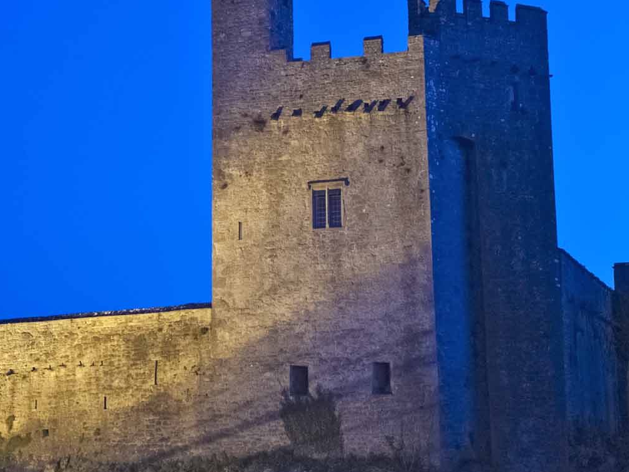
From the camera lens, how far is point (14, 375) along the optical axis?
1382 inches

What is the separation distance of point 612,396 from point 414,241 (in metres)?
9.06

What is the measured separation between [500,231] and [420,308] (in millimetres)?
2677

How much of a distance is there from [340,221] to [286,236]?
1.24m

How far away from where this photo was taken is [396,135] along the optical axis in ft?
101

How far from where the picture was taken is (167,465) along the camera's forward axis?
3206 centimetres

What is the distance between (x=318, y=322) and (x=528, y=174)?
5562mm

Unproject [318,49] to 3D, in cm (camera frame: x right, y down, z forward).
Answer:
(10, -405, 3197)

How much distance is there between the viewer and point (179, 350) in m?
32.6

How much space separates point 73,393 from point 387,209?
29.0 feet

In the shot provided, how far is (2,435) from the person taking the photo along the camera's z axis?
35.0m

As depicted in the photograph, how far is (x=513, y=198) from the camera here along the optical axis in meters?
31.6

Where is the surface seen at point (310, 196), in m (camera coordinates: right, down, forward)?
(-0.09, -0.85, 31.48)

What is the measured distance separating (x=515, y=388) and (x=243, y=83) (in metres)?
8.82

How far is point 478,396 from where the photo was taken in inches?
1212

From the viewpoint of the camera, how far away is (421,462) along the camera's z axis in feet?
96.8

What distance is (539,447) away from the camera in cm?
3066

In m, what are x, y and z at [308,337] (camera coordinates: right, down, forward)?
(-0.12, 2.14, 31.04)
